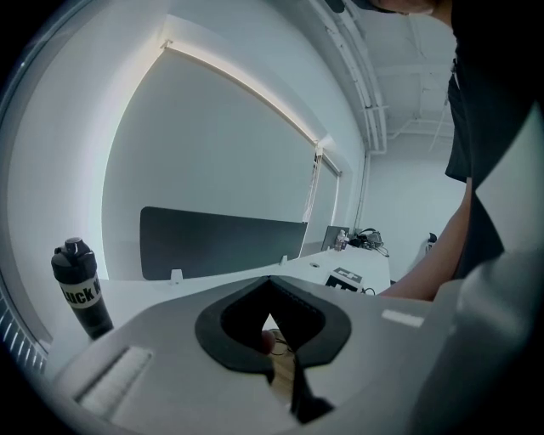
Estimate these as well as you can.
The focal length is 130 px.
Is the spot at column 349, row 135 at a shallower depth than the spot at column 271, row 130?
No.
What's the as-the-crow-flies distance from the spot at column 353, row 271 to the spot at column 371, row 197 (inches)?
91.6 inches.
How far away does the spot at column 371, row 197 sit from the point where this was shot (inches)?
88.5 inches.
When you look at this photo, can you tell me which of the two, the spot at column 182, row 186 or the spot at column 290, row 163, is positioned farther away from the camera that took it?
The spot at column 290, row 163.
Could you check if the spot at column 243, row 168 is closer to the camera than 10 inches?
No.
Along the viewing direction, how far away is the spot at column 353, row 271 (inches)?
27.3 inches.
